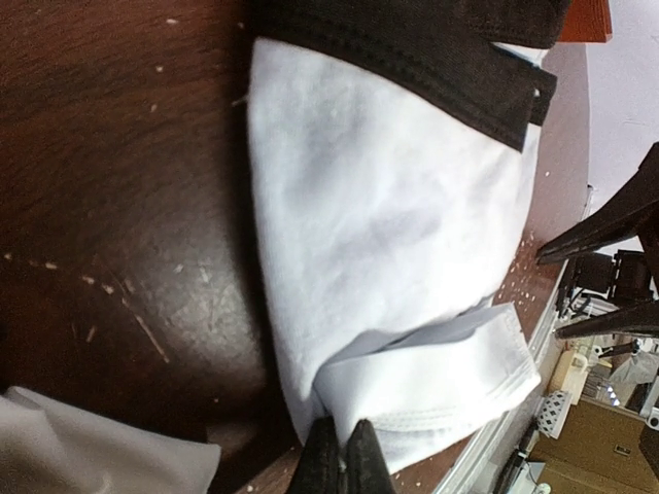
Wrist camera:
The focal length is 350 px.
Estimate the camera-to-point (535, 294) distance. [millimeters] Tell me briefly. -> 295mm from the camera.
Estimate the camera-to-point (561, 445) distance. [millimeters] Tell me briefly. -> 1995mm from the camera.
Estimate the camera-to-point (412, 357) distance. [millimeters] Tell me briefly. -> 90mm from the camera.
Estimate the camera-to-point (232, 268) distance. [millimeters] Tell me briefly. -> 69mm from the camera.
